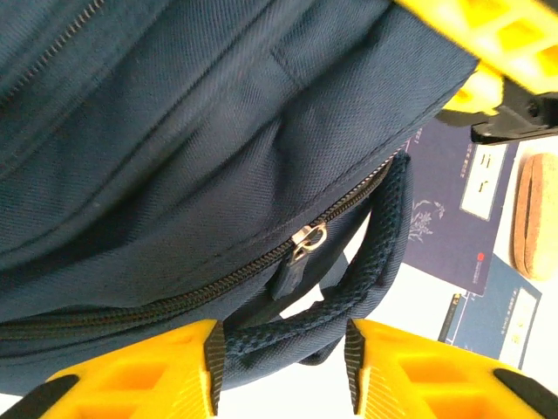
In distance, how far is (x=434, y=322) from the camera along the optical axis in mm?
350

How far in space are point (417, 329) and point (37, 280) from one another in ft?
1.100

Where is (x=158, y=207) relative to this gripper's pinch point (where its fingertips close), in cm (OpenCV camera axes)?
(-3.5, -3.5, 0.0)

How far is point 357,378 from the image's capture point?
3.24 inches

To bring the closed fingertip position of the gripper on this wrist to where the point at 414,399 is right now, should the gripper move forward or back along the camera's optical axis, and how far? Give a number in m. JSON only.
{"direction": "back", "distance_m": 0.038}

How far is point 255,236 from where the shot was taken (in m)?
0.103

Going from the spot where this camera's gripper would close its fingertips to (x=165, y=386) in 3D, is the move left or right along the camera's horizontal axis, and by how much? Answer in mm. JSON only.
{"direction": "left", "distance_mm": 22}

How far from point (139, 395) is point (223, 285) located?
5.3 centimetres

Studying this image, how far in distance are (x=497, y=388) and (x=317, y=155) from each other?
62mm

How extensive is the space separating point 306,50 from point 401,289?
29.9 centimetres

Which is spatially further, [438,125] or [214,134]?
[438,125]

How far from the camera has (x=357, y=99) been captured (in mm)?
85

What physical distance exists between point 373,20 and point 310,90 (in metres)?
0.022

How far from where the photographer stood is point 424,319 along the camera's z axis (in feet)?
1.128

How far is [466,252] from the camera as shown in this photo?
1.150 feet

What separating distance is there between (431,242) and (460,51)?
280 millimetres

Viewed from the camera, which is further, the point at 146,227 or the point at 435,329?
the point at 435,329

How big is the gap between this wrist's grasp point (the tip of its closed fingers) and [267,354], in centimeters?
3.4

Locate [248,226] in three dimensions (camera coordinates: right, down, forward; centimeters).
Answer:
(-0.9, 0.5, 10.2)

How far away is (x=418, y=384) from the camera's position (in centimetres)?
6.0

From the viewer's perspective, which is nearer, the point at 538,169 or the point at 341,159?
the point at 341,159

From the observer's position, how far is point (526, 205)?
1.355 ft

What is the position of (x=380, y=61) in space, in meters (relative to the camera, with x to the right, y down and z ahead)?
(0.025, -0.036, 0.083)

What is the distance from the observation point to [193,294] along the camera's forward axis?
10.8 centimetres

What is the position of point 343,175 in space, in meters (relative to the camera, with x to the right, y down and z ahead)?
(0.018, -0.009, 0.097)
